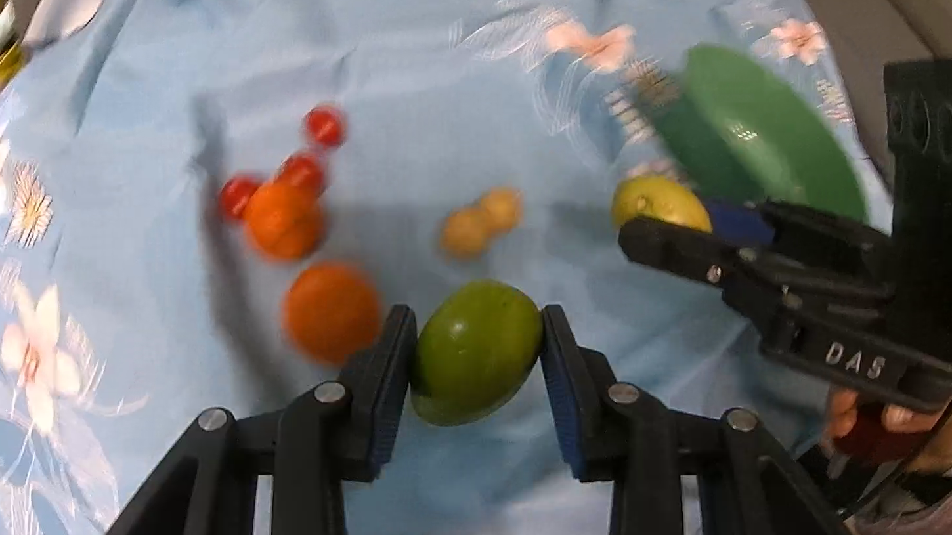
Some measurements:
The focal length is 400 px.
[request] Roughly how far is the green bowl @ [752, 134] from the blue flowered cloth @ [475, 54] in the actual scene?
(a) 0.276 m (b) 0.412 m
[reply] (a)
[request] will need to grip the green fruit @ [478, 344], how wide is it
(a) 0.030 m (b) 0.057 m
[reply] (a)
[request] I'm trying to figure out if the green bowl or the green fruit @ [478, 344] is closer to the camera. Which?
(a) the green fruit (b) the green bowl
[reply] (a)
